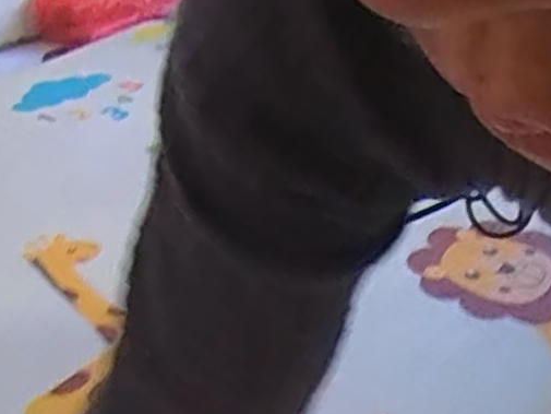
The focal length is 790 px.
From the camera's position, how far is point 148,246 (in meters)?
0.34

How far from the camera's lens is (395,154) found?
0.27 m

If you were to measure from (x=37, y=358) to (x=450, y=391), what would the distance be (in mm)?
405

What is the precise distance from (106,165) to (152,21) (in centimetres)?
45.3

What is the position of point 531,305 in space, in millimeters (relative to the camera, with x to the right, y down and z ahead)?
(255, 98, 806)

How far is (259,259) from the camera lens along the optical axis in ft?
0.93

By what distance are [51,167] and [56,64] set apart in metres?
0.31

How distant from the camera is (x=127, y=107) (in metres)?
1.28

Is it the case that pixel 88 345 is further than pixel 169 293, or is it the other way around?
pixel 88 345

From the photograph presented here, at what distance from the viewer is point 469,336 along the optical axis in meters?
0.76

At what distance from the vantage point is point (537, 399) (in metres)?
0.72

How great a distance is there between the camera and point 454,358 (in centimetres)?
75.2

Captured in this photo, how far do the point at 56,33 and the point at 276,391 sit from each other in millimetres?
1288

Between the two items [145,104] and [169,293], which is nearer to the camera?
[169,293]

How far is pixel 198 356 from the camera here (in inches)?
12.45

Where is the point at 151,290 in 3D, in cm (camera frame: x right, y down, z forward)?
(-5.2, 3.5, 32.9)

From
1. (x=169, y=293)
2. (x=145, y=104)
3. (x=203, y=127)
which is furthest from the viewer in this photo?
(x=145, y=104)

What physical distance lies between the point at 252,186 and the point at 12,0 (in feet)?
4.53

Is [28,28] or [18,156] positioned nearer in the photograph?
[18,156]

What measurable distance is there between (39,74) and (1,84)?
76 mm

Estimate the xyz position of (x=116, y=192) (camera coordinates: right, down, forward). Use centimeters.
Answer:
(-23.5, -2.1, 115.0)

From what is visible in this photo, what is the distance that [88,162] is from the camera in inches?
46.63

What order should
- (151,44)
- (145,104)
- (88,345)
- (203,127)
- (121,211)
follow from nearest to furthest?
1. (203,127)
2. (88,345)
3. (121,211)
4. (145,104)
5. (151,44)
